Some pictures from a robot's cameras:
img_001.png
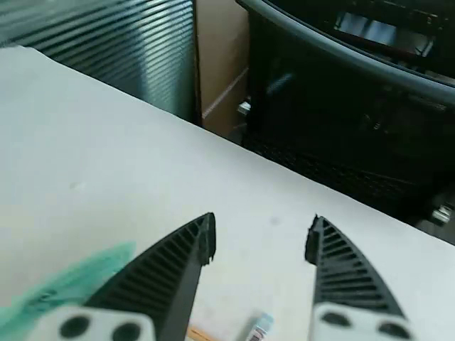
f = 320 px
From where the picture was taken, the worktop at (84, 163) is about 486 millimetres away.
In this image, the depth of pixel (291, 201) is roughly 483 millimetres.
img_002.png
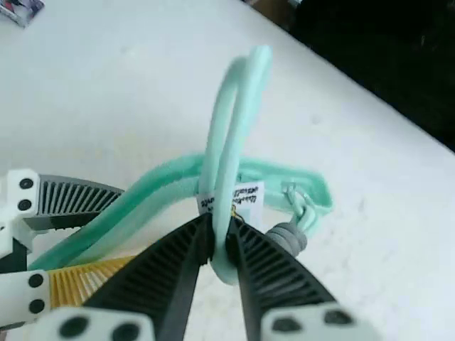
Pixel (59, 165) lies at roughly 364 millimetres from the camera.
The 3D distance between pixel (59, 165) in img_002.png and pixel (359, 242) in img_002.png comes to 362 millimetres.
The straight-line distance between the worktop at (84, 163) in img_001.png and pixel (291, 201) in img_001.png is 317 millimetres.
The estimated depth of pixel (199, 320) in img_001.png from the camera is 350 millimetres.
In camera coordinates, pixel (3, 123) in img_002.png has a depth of 373 millimetres.
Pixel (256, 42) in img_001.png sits 591 millimetres from the camera.
